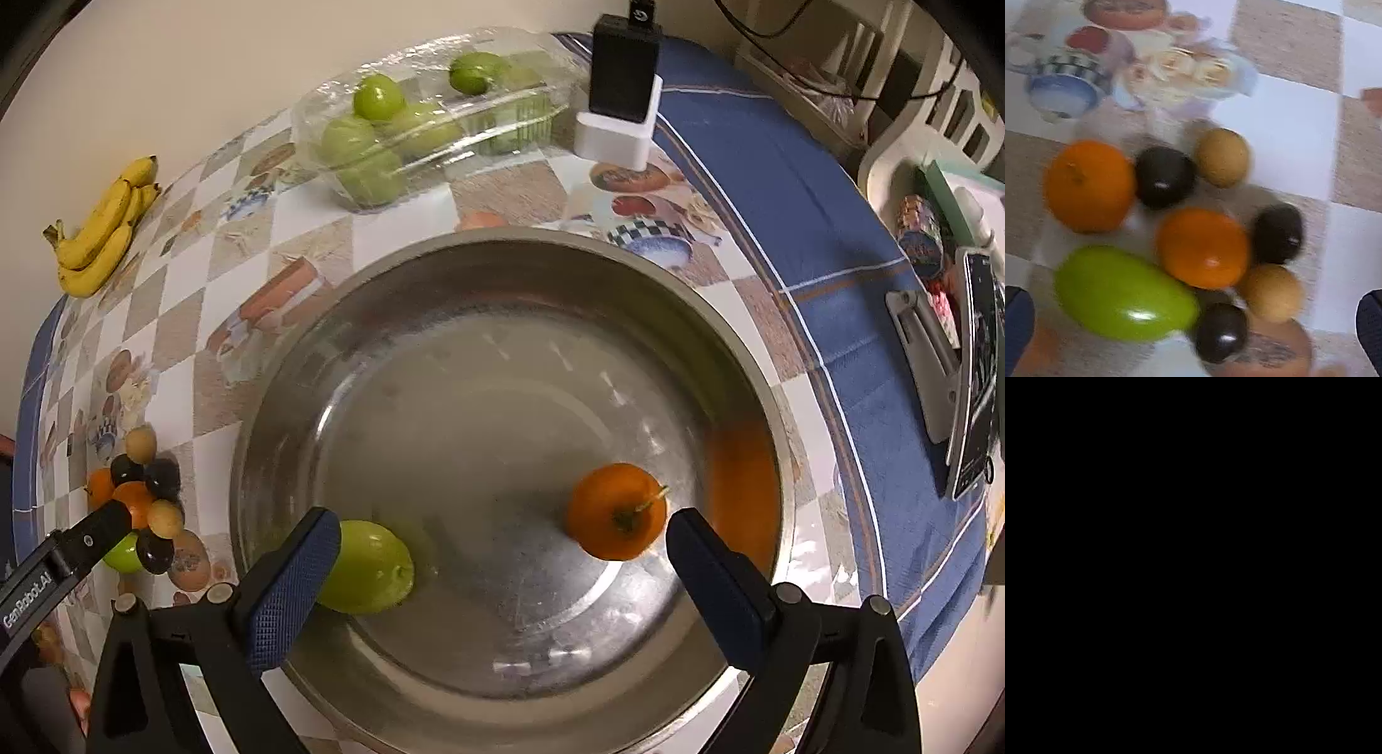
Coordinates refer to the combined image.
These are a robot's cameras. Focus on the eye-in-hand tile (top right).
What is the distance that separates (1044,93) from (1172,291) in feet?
0.414

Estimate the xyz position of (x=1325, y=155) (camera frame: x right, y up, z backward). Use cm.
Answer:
(6.6, 1.6, -18.7)

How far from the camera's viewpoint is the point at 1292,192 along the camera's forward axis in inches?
7.14

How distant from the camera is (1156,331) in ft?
0.460

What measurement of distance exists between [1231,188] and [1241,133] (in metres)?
0.028

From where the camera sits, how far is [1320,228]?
0.177 meters

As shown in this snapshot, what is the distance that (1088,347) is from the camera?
0.521 ft

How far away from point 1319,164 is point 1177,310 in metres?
0.099

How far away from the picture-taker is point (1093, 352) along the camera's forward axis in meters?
0.158

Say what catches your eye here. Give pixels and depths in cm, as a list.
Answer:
- green mango (1122, 293): 13.7 cm

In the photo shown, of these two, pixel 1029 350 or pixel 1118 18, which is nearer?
pixel 1029 350

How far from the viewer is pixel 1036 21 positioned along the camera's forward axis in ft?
0.683

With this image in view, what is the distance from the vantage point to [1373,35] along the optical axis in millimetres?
210

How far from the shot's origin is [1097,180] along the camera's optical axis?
0.491ft

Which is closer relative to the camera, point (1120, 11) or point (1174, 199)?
point (1174, 199)

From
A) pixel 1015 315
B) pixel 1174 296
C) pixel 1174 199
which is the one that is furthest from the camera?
pixel 1174 199

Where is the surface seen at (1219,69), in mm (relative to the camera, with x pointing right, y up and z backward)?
(14, 63, -199)

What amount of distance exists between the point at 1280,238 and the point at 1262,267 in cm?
1.4
